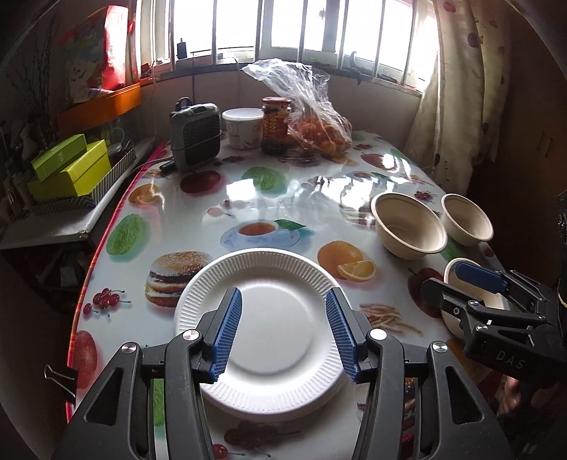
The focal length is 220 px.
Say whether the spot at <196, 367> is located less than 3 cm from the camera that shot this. no
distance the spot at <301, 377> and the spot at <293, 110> Roughly 560 mm in a straight line.
